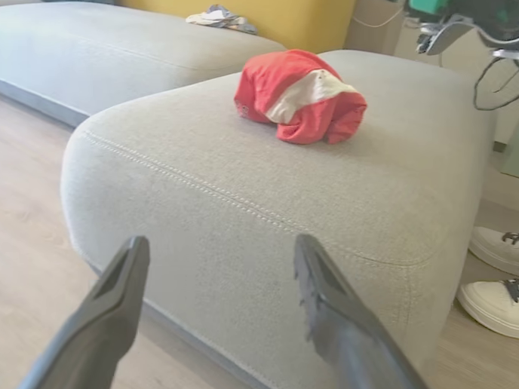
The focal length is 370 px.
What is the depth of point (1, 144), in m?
1.19
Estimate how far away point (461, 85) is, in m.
0.90
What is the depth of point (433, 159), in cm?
49.7
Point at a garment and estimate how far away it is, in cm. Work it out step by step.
Pixel: (293, 93)
Opposite edges: (245, 65), (355, 131)
Apparent span = sqrt((355 - 245)**2 + (131 - 65)**2) = 128 px
Actual span ~ 16.5 cm
Distance from the camera = focal length * actual span / apparent span = 370 * 16.5 / 128 = 47.7 cm
